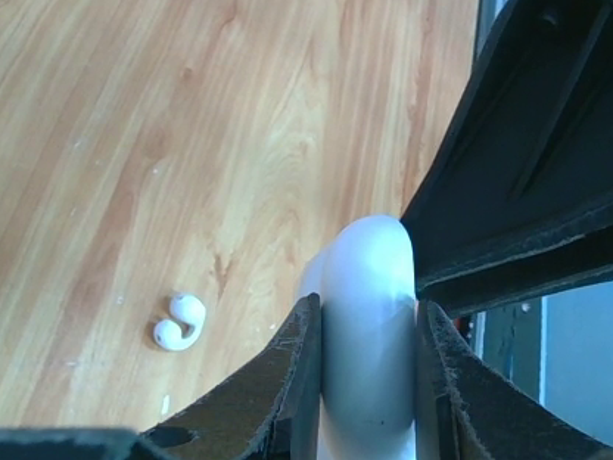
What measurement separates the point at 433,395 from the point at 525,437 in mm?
27

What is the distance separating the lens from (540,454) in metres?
0.07

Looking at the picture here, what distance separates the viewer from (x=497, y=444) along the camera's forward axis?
0.07 metres

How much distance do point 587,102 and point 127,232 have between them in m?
0.23

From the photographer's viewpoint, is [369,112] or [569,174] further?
[369,112]

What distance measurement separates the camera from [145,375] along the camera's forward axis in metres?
0.31

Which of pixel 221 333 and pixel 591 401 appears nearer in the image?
pixel 221 333

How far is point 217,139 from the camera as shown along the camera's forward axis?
0.37 metres

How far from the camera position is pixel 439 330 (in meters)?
0.12

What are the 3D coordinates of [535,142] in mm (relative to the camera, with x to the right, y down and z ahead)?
(54, -21, 146)

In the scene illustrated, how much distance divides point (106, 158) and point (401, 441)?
9.01 inches

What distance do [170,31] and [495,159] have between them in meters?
0.26

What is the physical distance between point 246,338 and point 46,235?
0.12m

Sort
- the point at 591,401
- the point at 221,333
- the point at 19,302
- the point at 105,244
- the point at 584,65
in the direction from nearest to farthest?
the point at 584,65
the point at 19,302
the point at 105,244
the point at 221,333
the point at 591,401

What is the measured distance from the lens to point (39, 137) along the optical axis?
0.972ft

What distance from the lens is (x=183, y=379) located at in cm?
31.9

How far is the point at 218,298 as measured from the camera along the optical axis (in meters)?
0.34

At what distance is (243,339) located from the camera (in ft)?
1.15

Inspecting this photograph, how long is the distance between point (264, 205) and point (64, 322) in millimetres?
137

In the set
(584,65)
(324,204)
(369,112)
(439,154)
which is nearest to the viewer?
(584,65)

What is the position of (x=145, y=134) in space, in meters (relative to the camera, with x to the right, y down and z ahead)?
(-0.081, -0.048, 0.335)

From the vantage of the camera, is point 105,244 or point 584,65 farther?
point 105,244

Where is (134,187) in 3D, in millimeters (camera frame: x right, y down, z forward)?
(-83, -21, 324)
